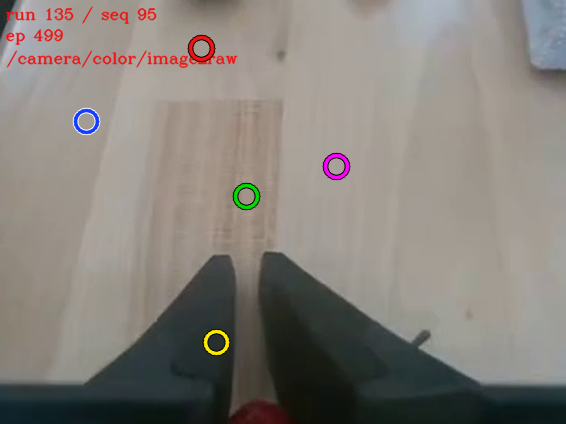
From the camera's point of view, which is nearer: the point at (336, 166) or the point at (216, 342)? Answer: the point at (216, 342)
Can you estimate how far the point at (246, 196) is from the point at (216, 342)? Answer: about 5.5cm
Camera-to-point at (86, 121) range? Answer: about 12.7cm
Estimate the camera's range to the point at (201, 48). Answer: about 13.8cm
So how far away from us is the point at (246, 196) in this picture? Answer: about 11.7cm
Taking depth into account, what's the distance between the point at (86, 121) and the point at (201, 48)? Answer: about 3.8cm
